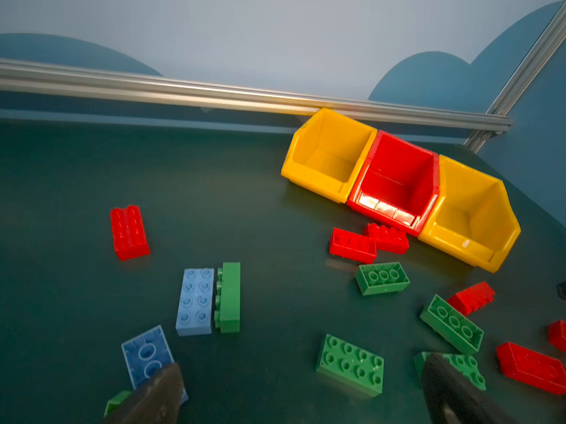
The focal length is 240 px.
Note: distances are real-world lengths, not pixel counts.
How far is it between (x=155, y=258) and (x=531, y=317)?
534 mm

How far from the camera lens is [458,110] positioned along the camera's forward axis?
2.059 ft

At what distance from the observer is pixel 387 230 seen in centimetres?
36.8

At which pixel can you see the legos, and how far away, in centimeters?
(350,365), 22.1 centimeters

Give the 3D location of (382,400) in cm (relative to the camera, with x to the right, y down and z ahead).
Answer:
(10.3, 18.0, 22.2)

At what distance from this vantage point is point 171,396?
0.268ft

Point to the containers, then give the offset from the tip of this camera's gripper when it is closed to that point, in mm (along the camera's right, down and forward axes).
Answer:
(399, 162), offset (231, -150, 382)

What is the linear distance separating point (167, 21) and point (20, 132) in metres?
0.281

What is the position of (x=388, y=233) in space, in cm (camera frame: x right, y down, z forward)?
(16.5, 3.3, 36.0)

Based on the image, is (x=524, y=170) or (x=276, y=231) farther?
(x=524, y=170)

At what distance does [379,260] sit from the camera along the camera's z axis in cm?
34.7

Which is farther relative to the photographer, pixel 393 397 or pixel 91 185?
pixel 91 185

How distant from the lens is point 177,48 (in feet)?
1.450

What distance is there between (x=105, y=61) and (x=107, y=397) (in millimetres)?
452

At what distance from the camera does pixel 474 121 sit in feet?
2.103

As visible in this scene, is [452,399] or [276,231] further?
[276,231]

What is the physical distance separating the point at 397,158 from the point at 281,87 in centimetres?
27.7

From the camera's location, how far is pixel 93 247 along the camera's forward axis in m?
0.291

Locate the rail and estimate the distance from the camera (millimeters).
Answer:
[220, 94], 459 millimeters

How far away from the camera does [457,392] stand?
0.213 feet
